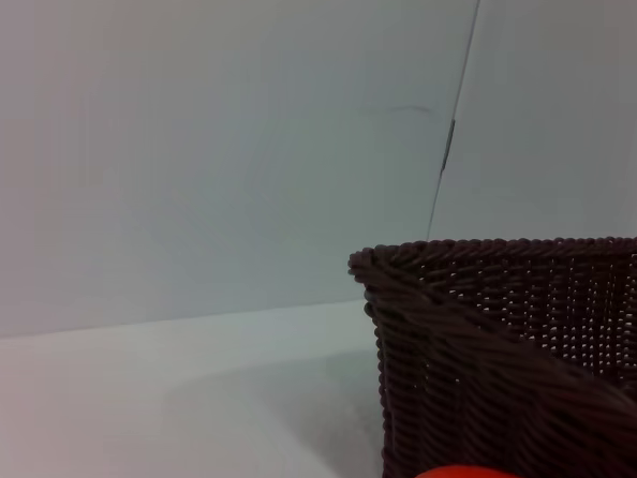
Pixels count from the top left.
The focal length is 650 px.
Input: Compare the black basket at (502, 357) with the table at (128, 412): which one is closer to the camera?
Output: Pretty sure it's the black basket.
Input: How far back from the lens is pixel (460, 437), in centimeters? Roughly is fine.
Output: I'd estimate 35 centimeters.
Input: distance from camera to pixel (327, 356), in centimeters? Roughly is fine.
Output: That's 56 centimeters.
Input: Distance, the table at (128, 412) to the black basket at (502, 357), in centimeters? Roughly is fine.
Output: I get 28 centimeters.
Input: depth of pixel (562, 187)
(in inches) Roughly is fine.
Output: Estimated at 28 inches.
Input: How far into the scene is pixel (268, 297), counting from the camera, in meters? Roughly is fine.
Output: It's roughly 0.61 meters from the lens.
